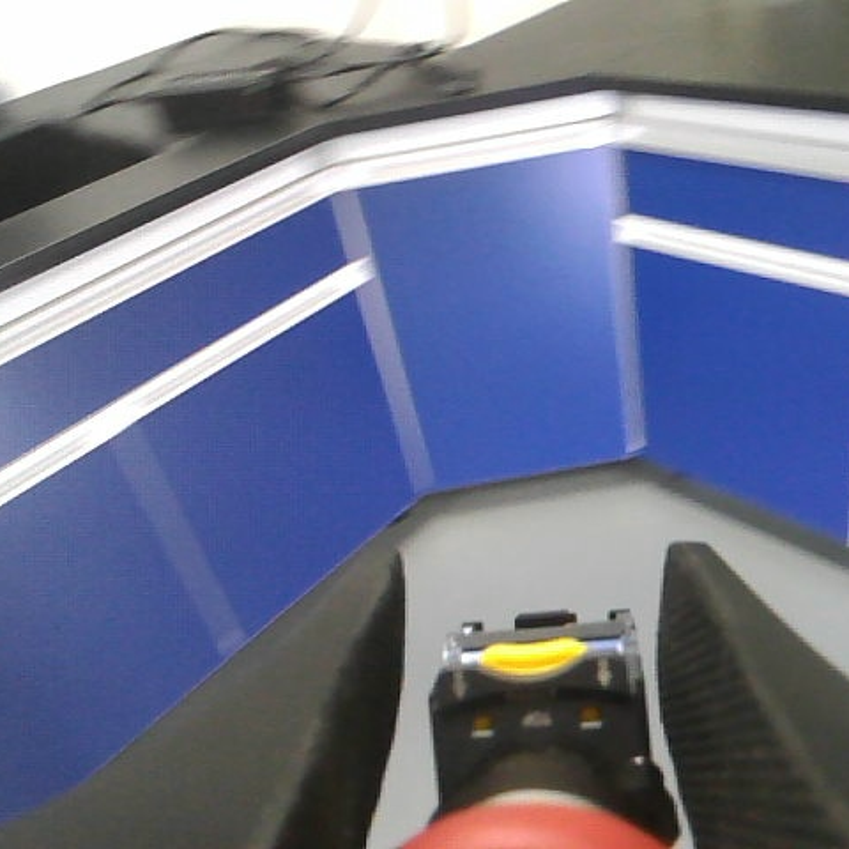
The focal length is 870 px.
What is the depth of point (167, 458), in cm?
114.7
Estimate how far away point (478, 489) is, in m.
1.688
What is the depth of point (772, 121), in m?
1.040
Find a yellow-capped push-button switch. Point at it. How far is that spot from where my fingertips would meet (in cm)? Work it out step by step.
Where the fingertips would meet: pixel (542, 604), depth ≈ 12.0 cm
Yellow-capped push-button switch: pixel (549, 655), depth ≈ 14.1 cm
Forward = object depth − fingertip depth = 14.1 − 12.0 = 2.1 cm
Right of the fingertips ≈ 0.1 cm
Down from the fingertips ≈ 1.3 cm
Straight-line distance = √(forward² + right² + down²) = √(2.1² + 0.1² + 1.3²) = 2.5 cm
